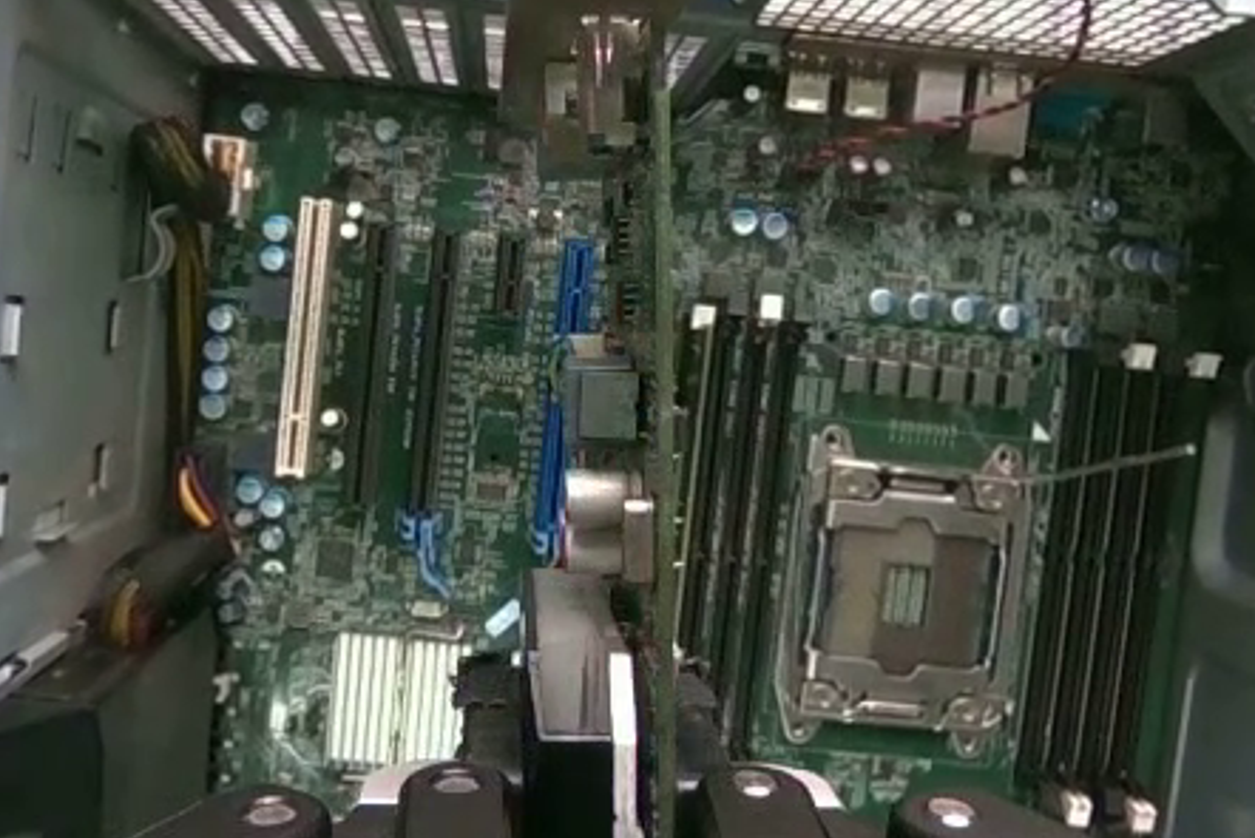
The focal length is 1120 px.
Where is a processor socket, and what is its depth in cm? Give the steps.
Location: (907, 558)
Edges: (892, 726), (918, 469)
Size in the image = √((918 − 892)² + (726 − 469)²) = 258 px
Actual size ≈ 8.3 cm
Distance from the camera = focal length × actual size ÷ size in the image = 1120 × 8.3 ÷ 258 = 36.0 cm
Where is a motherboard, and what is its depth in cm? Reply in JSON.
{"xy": [938, 362], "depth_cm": 35.5}
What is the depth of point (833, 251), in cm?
35.4
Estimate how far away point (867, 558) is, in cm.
35.6
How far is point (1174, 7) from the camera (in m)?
0.26
